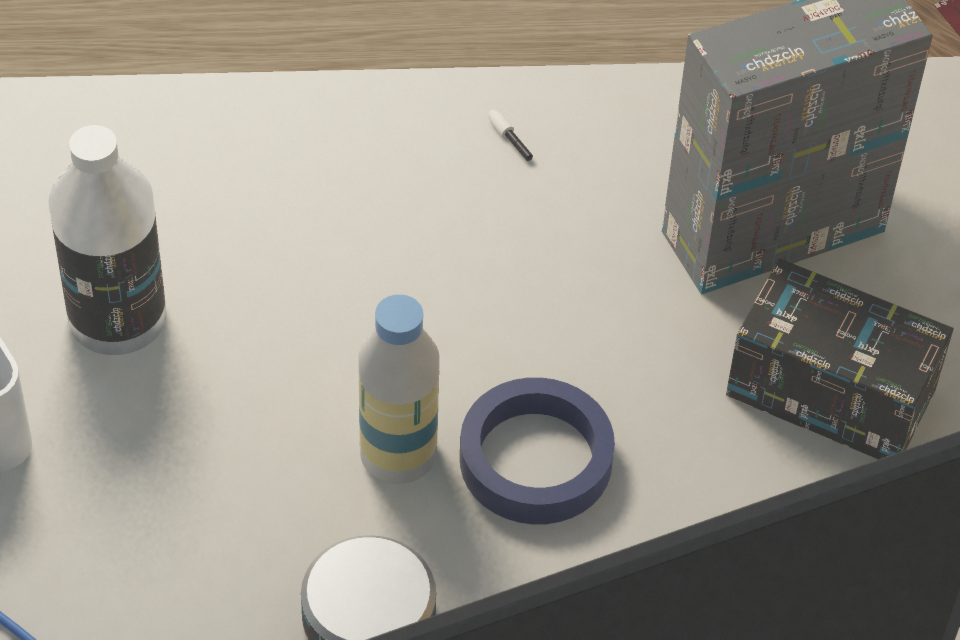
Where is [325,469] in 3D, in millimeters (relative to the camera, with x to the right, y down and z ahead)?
(-103, 99, 1672)

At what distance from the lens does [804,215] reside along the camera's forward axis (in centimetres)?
174.9

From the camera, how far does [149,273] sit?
1679 mm

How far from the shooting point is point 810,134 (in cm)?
167.7

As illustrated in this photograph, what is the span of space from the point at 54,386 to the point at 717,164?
1.549 ft

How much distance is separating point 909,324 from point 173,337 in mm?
501

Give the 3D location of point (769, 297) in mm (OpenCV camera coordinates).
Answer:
(193, -15, 1680)

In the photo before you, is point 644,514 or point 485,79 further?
point 485,79

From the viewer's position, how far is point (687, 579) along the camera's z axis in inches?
42.63

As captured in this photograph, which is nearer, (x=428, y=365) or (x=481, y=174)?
(x=428, y=365)

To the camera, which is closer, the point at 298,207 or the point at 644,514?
the point at 644,514

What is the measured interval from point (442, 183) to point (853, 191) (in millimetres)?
297

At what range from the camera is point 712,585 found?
109.7 cm

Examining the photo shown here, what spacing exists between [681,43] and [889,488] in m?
2.13

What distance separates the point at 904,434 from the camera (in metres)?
1.66

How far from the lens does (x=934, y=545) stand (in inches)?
45.56

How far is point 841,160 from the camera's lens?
5.630 ft
